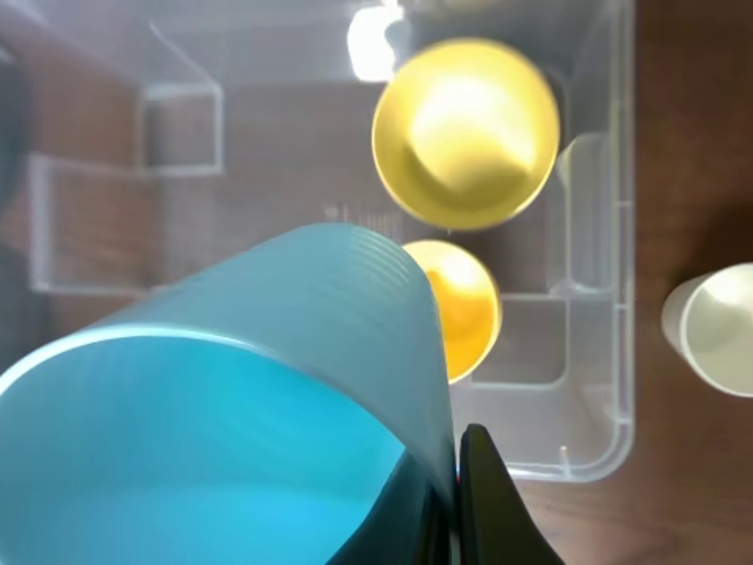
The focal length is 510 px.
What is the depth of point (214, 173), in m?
0.418
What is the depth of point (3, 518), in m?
0.081
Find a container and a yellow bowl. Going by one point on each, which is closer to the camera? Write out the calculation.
Container: pixel (162, 116), depth ≈ 42.5 cm
Yellow bowl: pixel (466, 118), depth ≈ 35.6 cm
Depths: 35.6 < 42.5
Answer: yellow bowl
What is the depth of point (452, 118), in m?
0.358
